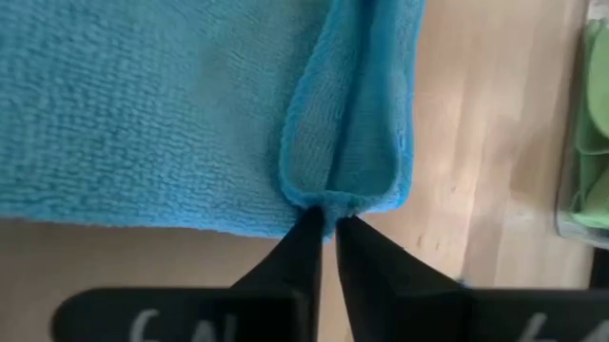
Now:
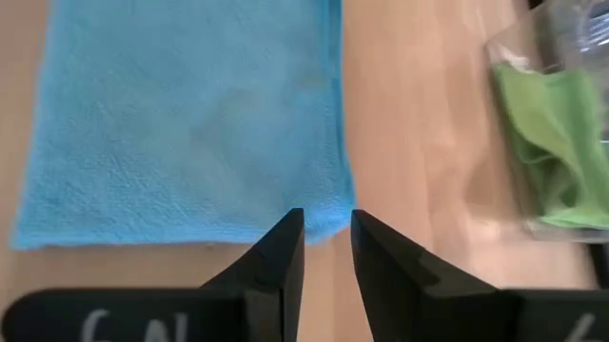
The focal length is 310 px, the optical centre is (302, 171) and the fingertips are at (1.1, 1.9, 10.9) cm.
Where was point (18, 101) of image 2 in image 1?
out of view
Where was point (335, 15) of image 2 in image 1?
out of view
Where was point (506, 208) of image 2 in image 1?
[544, 199]
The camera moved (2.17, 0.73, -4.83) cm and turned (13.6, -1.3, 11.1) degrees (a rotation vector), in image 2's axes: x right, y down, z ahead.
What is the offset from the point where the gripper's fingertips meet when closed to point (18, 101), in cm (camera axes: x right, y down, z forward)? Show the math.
Same point in image 1: out of view, so can't triangulate
Depth by eye ~ 12.0 cm
Right of the camera = (x - centre x) * depth / focal length = (18 - 302) * 12.0 / 310 = -11.0 cm
Down from the camera = (y - centre y) * depth / focal length = (101 - 171) * 12.0 / 310 = -2.7 cm
Offset = (right, down, depth) - fingertips = (-11.0, -2.7, 12.0) - (1.1, 1.9, 10.9) = (-12.1, -4.6, 1.1) cm
Between the fingers? no
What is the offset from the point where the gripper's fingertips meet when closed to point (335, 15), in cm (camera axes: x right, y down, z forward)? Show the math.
Same point in image 1: out of view, so can't triangulate
Depth by eye ~ 21.8 cm
Right of the camera = (x - centre x) * depth / focal length = (335 - 302) * 21.8 / 310 = 2.3 cm
Down from the camera = (y - centre y) * depth / focal length = (15 - 171) * 21.8 / 310 = -11.0 cm
Offset = (right, down, depth) - fingertips = (2.3, -11.0, 21.8) - (1.1, 1.9, 10.9) = (1.2, -12.9, 10.9) cm
Between the fingers? no
